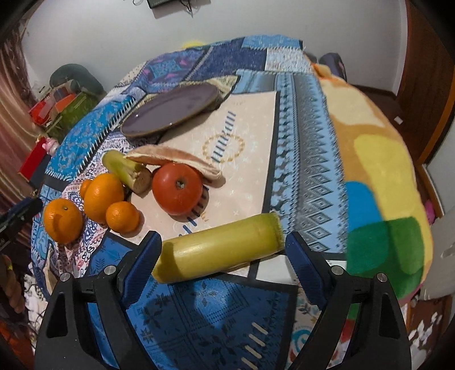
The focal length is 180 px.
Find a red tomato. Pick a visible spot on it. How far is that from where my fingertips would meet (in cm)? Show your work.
Where the fingertips would meet: pixel (223, 237), depth ≈ 12.9 cm
Red tomato: pixel (176, 184), depth ≈ 14.7 cm
Ahead = object depth - fingertip depth = 14.7 - 12.9 = 1.8 cm
Right of the fingertips ≈ -4.0 cm
Down from the fingertips ≈ -4.0 cm
Total distance = √(ahead² + right² + down²) = √(1.8² + (-4.0)² + (-4.0)²) = 5.9 cm
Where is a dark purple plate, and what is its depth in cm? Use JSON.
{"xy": [168, 109], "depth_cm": 29.9}
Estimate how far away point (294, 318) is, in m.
0.098
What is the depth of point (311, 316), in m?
0.095
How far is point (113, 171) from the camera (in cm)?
20.2
